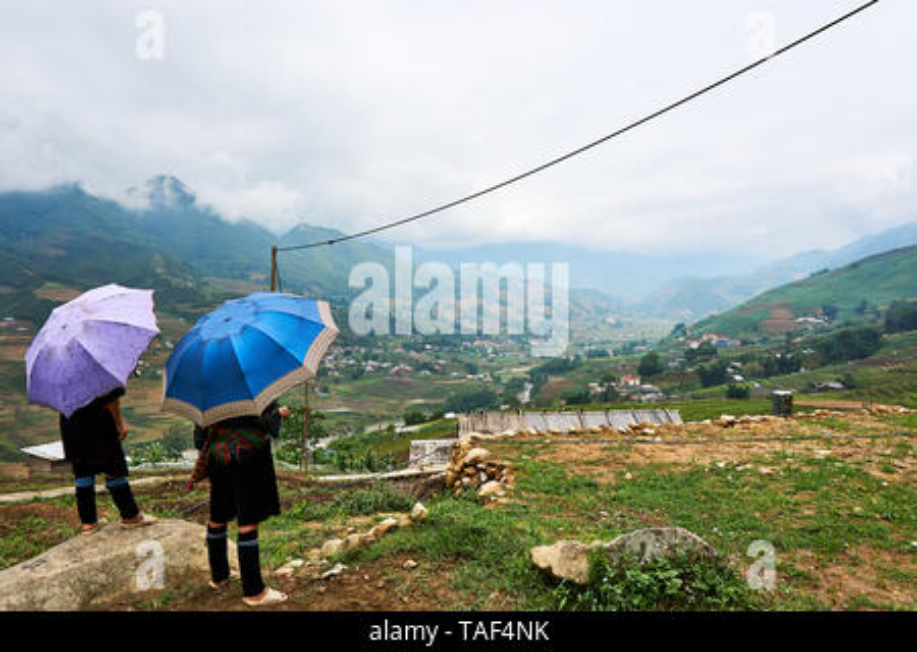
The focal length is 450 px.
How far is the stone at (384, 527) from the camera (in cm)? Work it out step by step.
Endpoints: (371, 533), (397, 519)
Physical span ≈ 37.8 cm
Span in the image = √((397 − 371)² + (533 − 519)²) = 30 px
Depth = focal length × physical span / span in the image = 450 × 37.8 / 30 = 567.0 cm
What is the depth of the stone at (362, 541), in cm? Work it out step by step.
Endpoints: (345, 548), (375, 537)
Physical span ≈ 39.7 cm
Span in the image = √((375 − 345)² + (548 − 537)²) = 32 px
Depth = focal length × physical span / span in the image = 450 × 39.7 / 32 = 558.3 cm
